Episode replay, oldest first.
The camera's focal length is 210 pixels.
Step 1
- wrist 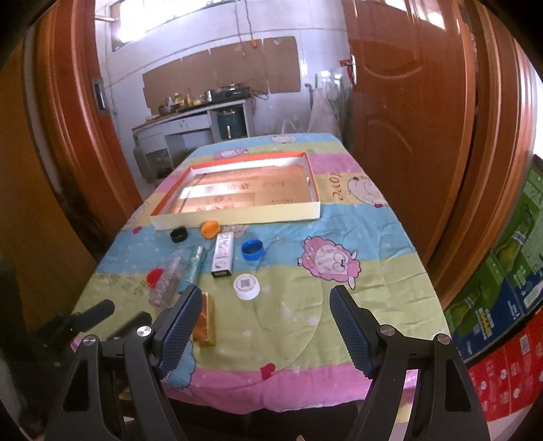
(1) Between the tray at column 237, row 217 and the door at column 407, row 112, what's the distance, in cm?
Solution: 66.3
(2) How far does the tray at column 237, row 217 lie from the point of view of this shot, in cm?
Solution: 33.1
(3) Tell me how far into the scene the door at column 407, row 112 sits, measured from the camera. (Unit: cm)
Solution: 50.2
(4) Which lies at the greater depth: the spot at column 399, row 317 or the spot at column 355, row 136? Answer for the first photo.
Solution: spot at column 355, row 136
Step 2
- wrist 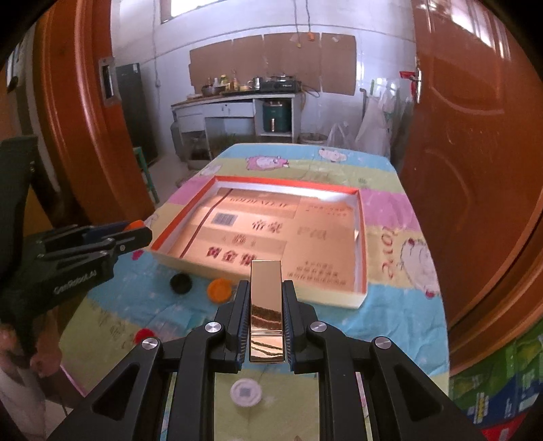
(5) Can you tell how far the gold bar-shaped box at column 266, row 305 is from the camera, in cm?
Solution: 10.7
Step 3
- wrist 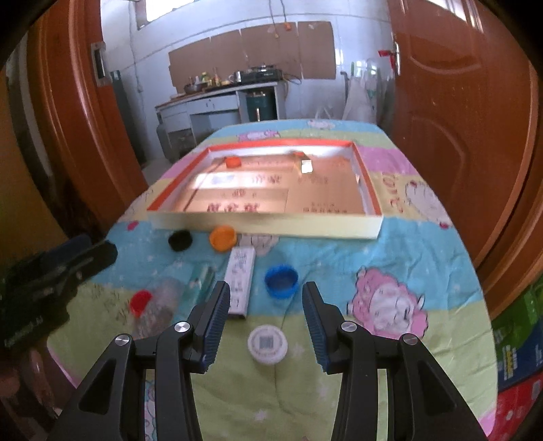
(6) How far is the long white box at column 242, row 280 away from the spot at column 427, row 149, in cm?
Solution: 82.3
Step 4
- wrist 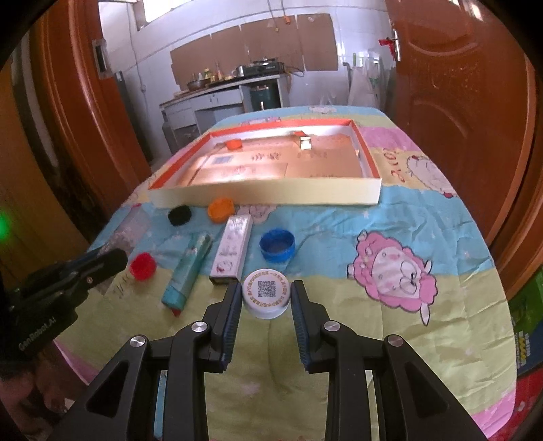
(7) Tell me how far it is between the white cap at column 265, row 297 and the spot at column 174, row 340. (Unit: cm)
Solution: 5.9
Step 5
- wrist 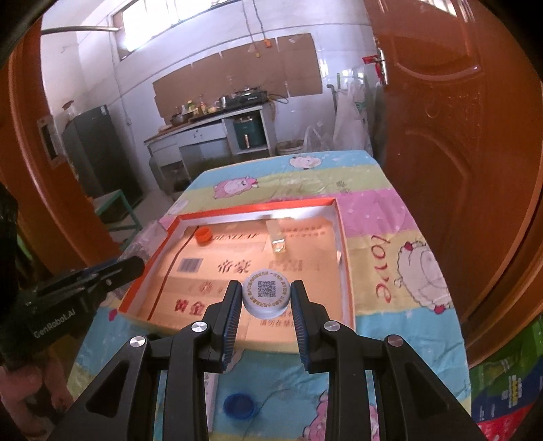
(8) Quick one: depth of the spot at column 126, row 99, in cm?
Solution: 181.2
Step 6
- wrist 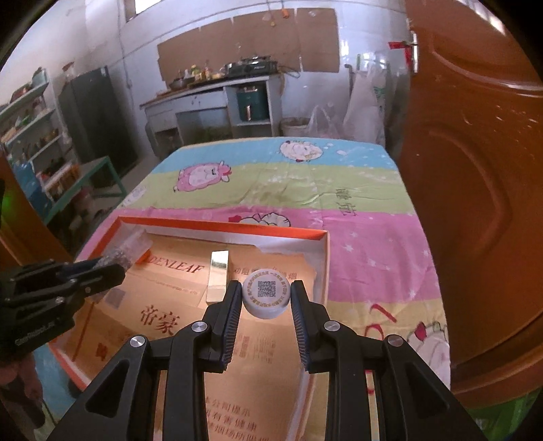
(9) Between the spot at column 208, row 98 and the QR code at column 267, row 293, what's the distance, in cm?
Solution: 164.1
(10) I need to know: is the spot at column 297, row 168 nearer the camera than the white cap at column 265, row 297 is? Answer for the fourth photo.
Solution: No
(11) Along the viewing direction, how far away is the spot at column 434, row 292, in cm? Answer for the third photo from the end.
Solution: 12.3
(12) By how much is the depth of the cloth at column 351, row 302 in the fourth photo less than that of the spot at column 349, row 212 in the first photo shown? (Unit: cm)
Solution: 19.4
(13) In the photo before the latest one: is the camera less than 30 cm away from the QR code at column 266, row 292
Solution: Yes
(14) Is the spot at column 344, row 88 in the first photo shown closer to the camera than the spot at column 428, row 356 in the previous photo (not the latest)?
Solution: No
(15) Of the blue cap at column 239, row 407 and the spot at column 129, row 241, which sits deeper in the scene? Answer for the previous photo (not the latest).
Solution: spot at column 129, row 241
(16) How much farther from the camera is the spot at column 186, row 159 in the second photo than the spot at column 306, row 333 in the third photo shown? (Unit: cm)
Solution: 195.5
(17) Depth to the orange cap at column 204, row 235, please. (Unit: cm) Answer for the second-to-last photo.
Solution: 35.2
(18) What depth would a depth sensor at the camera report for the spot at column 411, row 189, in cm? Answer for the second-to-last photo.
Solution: 69.4
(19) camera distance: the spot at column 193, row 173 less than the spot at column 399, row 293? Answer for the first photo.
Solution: No
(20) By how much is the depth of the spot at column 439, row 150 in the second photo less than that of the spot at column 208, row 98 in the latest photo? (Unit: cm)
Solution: 75.6
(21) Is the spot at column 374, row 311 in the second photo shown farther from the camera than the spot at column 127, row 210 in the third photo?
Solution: No
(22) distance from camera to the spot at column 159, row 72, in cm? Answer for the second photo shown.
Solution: 183.9
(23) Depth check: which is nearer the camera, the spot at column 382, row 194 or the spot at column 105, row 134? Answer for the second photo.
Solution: spot at column 105, row 134
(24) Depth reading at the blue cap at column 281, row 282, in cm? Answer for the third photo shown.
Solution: 18.6
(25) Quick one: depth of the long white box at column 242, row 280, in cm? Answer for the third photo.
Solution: 18.7
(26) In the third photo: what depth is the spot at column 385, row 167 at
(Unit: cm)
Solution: 33.3
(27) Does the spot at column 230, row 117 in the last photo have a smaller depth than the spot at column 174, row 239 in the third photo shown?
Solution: No
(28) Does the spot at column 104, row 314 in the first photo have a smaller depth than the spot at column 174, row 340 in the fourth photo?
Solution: No
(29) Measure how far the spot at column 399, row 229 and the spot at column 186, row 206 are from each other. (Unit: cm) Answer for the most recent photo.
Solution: 30.7
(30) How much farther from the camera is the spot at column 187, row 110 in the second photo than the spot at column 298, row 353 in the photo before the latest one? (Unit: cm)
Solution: 147.5
